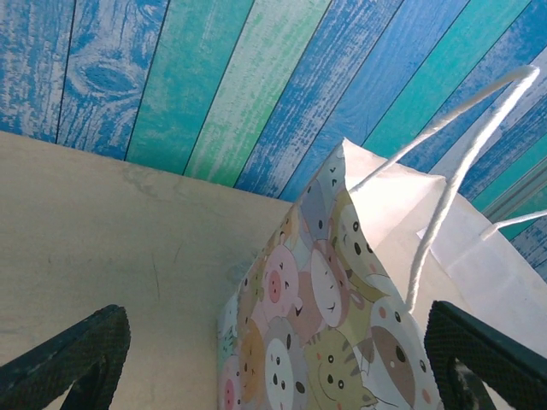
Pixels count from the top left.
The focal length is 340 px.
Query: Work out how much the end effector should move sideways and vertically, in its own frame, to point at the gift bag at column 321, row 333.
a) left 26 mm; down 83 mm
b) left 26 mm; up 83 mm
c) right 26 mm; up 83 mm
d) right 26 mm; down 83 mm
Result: d
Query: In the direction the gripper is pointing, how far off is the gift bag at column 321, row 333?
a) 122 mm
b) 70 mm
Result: b
